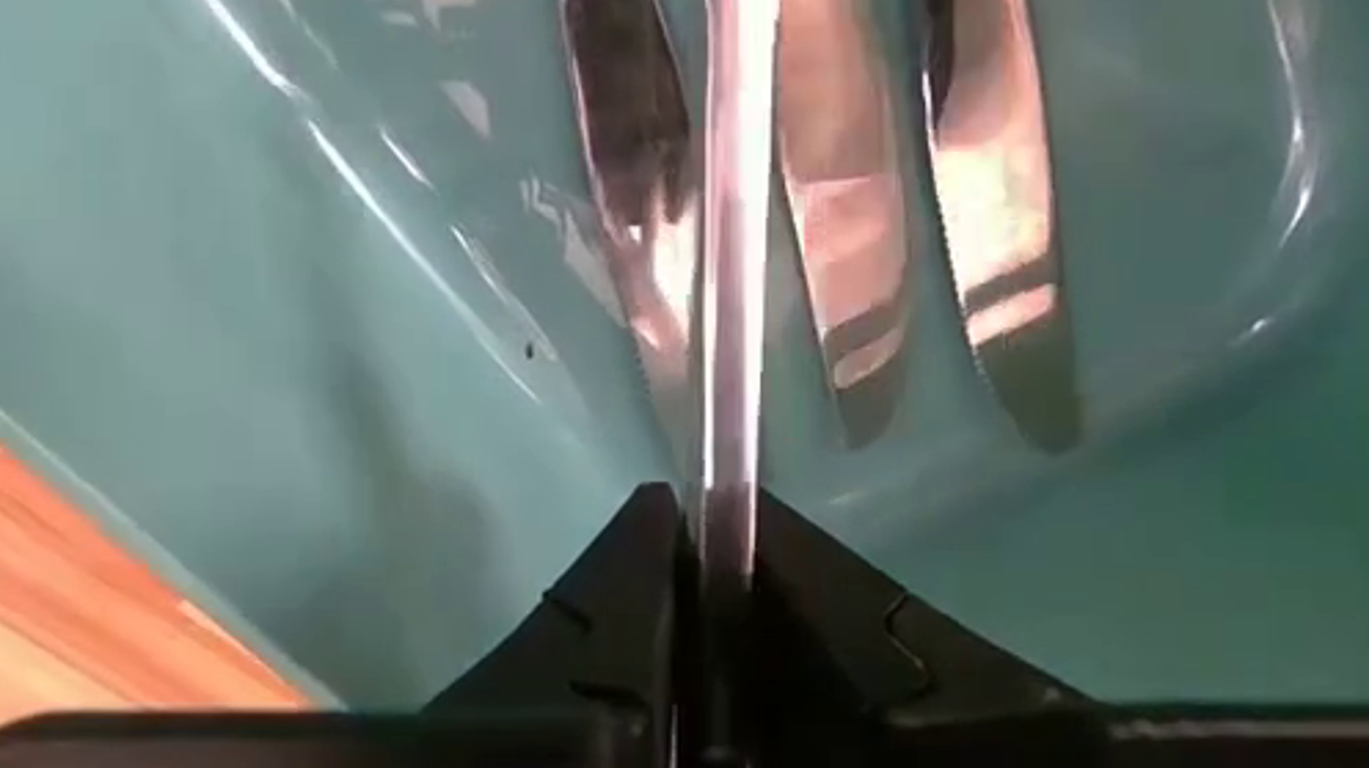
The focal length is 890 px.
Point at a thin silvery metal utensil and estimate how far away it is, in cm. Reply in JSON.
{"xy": [981, 67], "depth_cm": 14.4}
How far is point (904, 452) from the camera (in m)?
0.184
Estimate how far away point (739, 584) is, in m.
0.089
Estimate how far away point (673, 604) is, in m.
0.079
